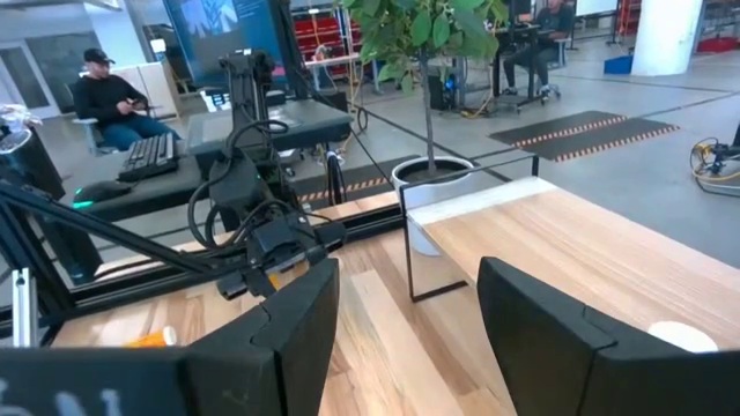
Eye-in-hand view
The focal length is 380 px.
| forward distance from the fingertips along the gripper's axis to the white cap seen at (685, 336) (mm) | 114 |
| jaw alignment to the white cap seen at (685, 336) (mm) | 204 to the right and 117 down |
| lateral correction for the plant pot seen at (430, 190) (mm) | 70 to the right |
| sensor-to-plant pot seen at (430, 190) distance (mm) | 551 |
